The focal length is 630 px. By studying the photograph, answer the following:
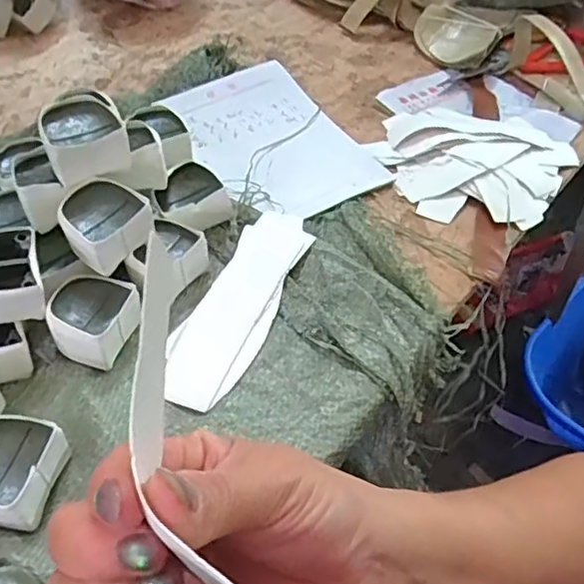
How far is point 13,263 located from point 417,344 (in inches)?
9.64

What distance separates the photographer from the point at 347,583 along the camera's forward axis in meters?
0.223

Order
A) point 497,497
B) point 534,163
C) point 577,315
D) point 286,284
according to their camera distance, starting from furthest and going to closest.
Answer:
point 577,315, point 534,163, point 286,284, point 497,497

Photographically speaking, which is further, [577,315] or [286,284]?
[577,315]

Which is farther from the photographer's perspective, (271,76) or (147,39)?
(147,39)

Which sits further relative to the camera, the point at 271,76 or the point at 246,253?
the point at 271,76

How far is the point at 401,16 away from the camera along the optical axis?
656 mm

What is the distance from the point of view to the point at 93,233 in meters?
0.374

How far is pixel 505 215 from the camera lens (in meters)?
0.471

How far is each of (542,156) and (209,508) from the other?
442 millimetres

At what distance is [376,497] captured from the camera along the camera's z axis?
247mm

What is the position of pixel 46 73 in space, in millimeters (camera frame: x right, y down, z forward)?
(-231, -205, 591)

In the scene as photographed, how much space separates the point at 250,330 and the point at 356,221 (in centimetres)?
12.1

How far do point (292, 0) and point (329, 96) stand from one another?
0.180m

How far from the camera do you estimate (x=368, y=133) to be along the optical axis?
54.6 cm

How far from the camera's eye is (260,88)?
0.557 meters

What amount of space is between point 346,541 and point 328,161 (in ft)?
1.121

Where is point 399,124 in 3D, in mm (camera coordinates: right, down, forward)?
(94, -147, 547)

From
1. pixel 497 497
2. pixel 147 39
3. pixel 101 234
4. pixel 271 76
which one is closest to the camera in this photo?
pixel 497 497

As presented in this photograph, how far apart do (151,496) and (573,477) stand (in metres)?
0.266

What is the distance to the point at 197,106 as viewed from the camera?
0.541 metres

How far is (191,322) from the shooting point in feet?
1.325

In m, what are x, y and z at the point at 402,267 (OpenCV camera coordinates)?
(0.075, -0.017, 0.427)
